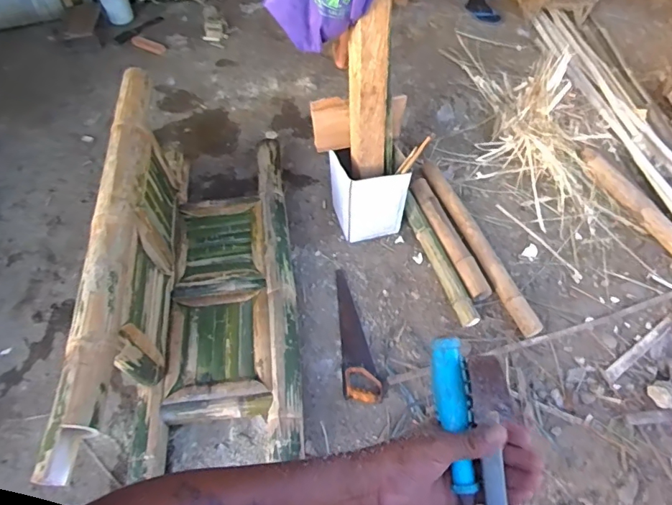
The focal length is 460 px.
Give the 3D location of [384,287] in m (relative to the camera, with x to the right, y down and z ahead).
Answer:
(0.189, 0.134, 1.763)

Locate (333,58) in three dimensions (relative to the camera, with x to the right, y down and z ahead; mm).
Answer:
(-12, -1113, 2643)

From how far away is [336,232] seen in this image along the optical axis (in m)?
1.936

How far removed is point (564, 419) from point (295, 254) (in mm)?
1127

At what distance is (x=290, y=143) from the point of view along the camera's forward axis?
2243 mm

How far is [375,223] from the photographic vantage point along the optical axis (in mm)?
1840

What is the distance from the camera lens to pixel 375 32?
1275 millimetres

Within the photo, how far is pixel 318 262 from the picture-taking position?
1.848 m

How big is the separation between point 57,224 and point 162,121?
0.761m

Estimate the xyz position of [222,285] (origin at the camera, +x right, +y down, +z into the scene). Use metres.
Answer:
(-0.419, 0.124, 1.702)

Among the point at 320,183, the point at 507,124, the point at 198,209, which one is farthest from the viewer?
the point at 507,124

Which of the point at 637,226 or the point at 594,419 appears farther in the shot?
the point at 637,226

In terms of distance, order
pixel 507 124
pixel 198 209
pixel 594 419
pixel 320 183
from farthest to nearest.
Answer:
pixel 507 124, pixel 320 183, pixel 198 209, pixel 594 419

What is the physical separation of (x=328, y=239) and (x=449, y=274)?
51.5 cm

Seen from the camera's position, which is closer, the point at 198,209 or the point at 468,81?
the point at 198,209

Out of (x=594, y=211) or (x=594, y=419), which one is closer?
(x=594, y=419)

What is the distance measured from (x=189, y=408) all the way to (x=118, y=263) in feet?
1.717

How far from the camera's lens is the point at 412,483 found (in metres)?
0.380

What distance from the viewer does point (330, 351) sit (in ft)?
5.369

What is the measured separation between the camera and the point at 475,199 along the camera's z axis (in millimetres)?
1997

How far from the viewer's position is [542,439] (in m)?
1.449

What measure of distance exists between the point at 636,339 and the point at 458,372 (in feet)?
5.352

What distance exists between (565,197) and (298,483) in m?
1.993
